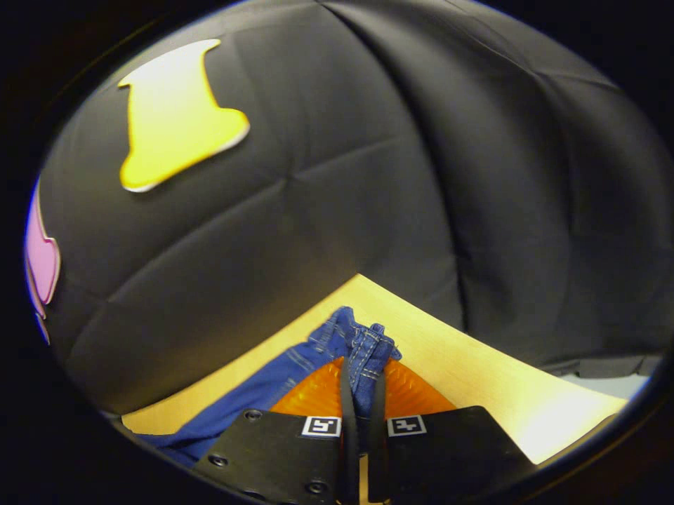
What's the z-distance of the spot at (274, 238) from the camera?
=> 11.1 in
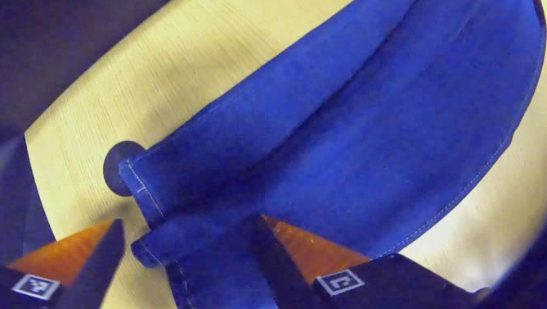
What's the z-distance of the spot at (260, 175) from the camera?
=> 7.9 in
